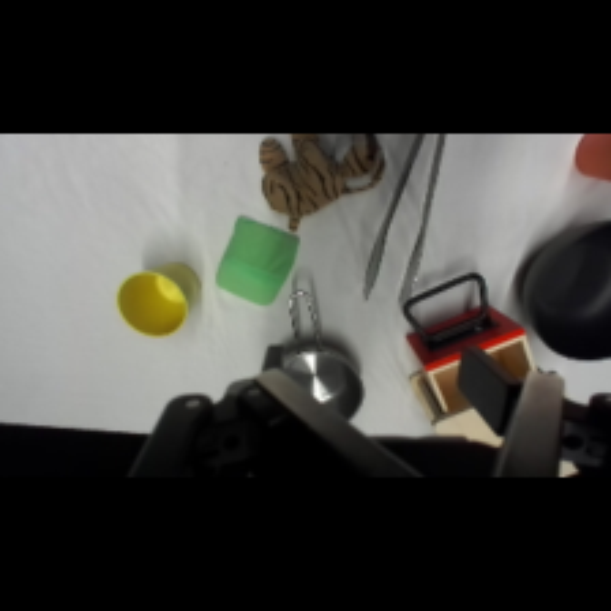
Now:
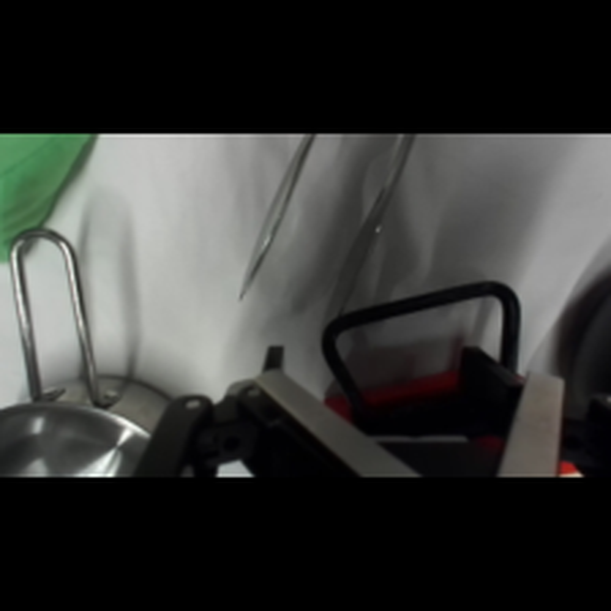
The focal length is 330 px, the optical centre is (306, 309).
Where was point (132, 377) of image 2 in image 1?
[319, 341]
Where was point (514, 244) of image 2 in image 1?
[482, 250]
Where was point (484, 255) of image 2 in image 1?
[468, 258]
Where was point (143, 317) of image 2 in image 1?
[321, 315]
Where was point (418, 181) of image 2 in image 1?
[432, 234]
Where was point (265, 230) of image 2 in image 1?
[369, 269]
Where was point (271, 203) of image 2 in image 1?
[369, 257]
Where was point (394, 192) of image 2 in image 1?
[422, 241]
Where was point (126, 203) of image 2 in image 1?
[311, 270]
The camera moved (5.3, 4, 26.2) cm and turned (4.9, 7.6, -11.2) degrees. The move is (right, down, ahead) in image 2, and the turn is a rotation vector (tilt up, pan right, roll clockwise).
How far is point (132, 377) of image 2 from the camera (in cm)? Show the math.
In image 1: (319, 341)
Lens distortion: small
With the camera's turn undone = (319, 341) rotated by (-4.9, -7.6, 11.2) degrees = (266, 368)
Disparity in x = 266 - 132 = 134 px
Pixels from centre = 266 - 306 = -40 px
Depth = (focal length * move right - pixels from centre * move ahead) / disparity = (330 * 5.3 - (-40) * 26.2) / 134 = (1749 - (-1048)) / 134 = 2797 / 134 = 20.9 cm
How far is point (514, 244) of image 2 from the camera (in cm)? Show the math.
In image 1: (482, 250)
Lens distortion: small
With the camera's turn undone = (482, 250) rotated by (-4.9, -7.6, 11.2) degrees = (433, 310)
Disparity in x = 433 - 514 = -81 px
Pixels from centre = 433 - 306 = 127 px
Depth = (focal length * move right - pixels from centre * move ahead) / disparity = (330 * 5.3 - 127 * 26.2) / (-81) = (1749 - 3327.4) / (-81) = -1578.4 / (-81) = 19.5 cm
